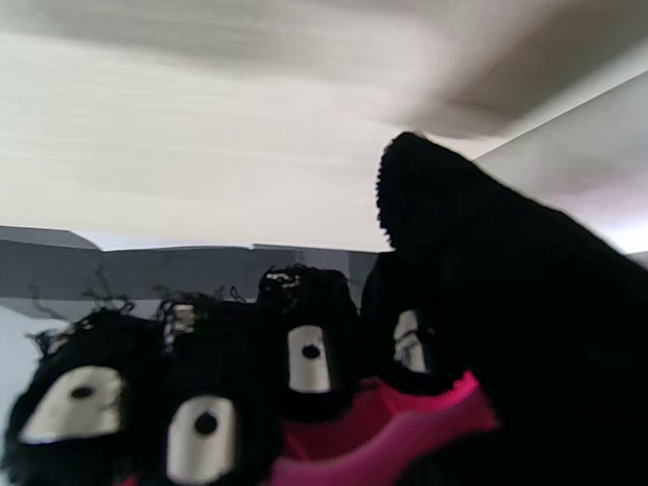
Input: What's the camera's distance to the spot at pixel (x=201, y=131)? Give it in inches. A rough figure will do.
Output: The spot at pixel (x=201, y=131) sits about 6 in away.
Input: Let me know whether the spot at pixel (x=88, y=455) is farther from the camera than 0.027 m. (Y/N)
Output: Y.
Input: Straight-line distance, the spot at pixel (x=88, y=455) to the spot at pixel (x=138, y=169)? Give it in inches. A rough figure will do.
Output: Looks like 6 in.
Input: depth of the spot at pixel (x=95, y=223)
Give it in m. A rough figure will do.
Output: Close to 0.29 m.
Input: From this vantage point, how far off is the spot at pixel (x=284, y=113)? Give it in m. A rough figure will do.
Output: Estimated at 0.14 m.
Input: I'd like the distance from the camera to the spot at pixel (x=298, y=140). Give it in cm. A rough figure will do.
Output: Roughly 16 cm from the viewpoint.
